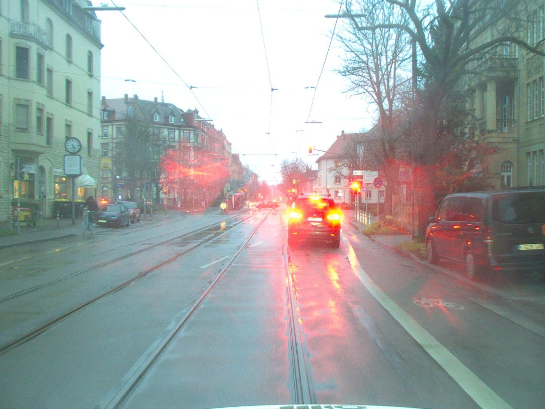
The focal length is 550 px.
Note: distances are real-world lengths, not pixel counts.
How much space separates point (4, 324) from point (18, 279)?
4.55 meters

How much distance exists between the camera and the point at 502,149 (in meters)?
34.1

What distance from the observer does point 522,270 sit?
1094 centimetres

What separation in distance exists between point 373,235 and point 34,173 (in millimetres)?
24003

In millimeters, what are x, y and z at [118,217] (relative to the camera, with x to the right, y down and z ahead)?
(-9763, 760, 35202)

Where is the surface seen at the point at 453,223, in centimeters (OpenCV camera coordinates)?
(373, 38, 1123)

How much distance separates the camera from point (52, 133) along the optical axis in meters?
41.7

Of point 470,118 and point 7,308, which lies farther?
point 470,118

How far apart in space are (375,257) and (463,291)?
18.6 feet

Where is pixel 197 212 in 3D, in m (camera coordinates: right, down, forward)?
(-8.23, 0.86, 60.90)

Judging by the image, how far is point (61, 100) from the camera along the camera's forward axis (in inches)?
1703

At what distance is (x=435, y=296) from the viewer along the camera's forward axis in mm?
9416

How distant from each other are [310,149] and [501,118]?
17.0m

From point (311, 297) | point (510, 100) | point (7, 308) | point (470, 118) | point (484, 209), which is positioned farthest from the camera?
point (470, 118)

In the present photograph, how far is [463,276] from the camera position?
12516 millimetres

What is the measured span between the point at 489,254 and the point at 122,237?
690 inches

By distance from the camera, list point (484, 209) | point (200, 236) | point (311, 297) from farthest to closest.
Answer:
point (200, 236) → point (484, 209) → point (311, 297)

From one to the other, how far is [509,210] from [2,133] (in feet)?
104

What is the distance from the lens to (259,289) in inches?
386

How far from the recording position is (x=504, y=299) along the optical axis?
34.1 feet

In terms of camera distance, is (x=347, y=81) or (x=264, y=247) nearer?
(x=264, y=247)

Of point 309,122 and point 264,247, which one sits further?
point 309,122

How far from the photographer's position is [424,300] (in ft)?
30.0
